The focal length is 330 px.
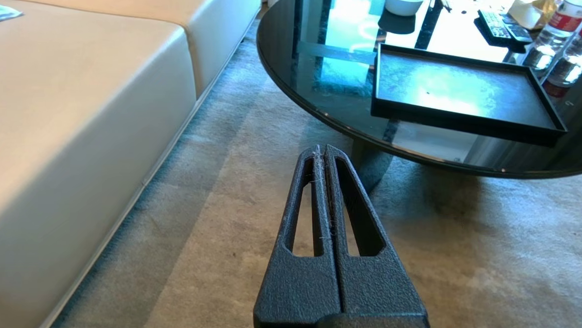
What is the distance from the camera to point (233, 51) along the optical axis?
1389mm

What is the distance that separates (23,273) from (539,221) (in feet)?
4.264

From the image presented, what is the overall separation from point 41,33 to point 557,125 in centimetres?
116.7

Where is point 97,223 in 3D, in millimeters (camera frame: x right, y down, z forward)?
(-407, 125, 685)

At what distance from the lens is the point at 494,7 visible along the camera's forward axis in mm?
1096

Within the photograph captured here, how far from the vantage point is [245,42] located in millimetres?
1740

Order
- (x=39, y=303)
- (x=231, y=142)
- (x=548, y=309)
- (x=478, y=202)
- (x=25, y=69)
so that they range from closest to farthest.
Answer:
(x=39, y=303), (x=25, y=69), (x=548, y=309), (x=478, y=202), (x=231, y=142)

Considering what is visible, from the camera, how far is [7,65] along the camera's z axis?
2.315 feet

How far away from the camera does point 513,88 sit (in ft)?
2.347

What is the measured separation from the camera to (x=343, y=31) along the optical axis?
2.913 ft

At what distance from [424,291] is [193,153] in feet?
2.770

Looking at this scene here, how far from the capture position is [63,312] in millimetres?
774

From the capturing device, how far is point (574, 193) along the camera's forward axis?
1.101 metres

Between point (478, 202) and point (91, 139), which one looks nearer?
point (91, 139)

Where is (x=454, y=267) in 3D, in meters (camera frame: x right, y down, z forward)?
(0.450, 0.286, 0.890)

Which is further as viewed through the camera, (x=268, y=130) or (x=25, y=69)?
(x=268, y=130)

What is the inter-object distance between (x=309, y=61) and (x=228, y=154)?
0.516 metres

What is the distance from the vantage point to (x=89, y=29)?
0.854 m

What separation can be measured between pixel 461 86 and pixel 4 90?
0.927 meters

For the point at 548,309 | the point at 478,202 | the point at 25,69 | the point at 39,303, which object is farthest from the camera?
the point at 478,202

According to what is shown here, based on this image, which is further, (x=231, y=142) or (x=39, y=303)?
(x=231, y=142)

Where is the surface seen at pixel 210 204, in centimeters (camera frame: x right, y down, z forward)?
(-24.7, 12.5, 100.9)

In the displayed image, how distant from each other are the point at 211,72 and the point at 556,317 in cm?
124.6
